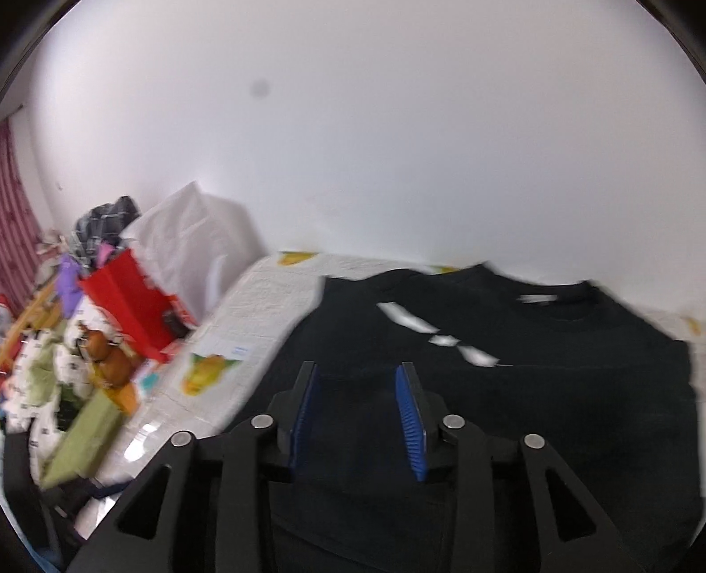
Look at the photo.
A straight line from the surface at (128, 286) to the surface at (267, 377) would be 40.9 centimeters long.
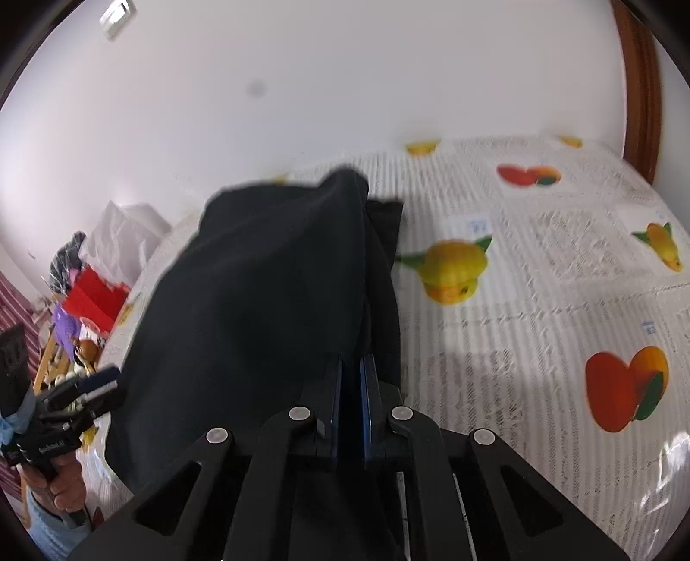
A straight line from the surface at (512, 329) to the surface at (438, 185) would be 17.9 centimeters long.
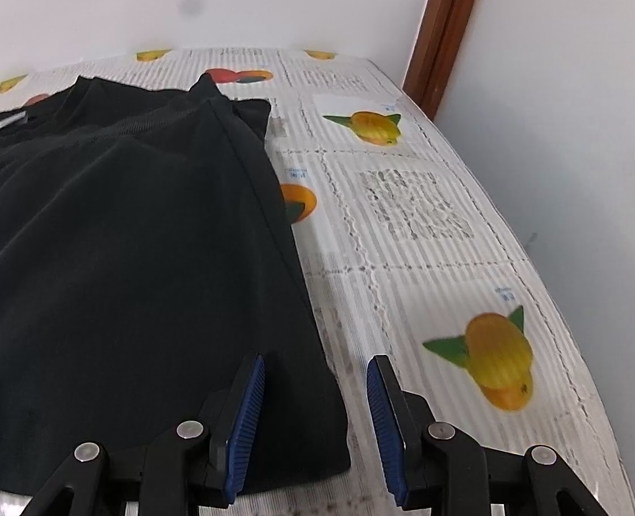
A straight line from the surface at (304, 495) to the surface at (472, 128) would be 51.0 centimeters long.
